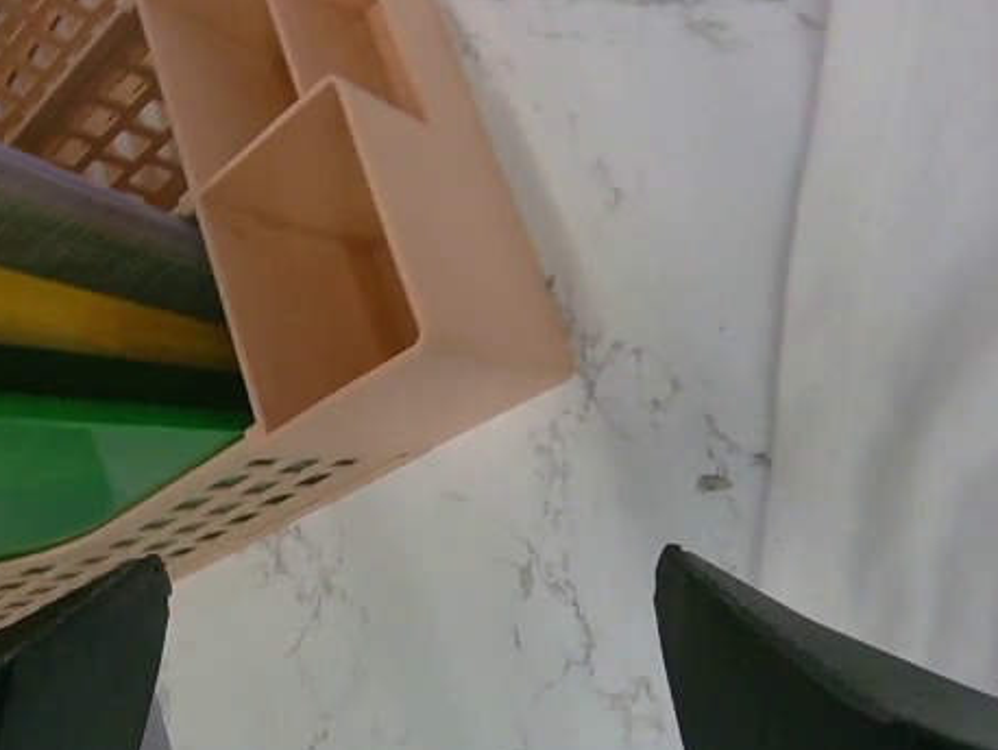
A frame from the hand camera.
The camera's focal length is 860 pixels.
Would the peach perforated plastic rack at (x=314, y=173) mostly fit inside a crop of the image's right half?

No

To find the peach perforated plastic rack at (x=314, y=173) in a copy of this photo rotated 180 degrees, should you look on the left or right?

Right

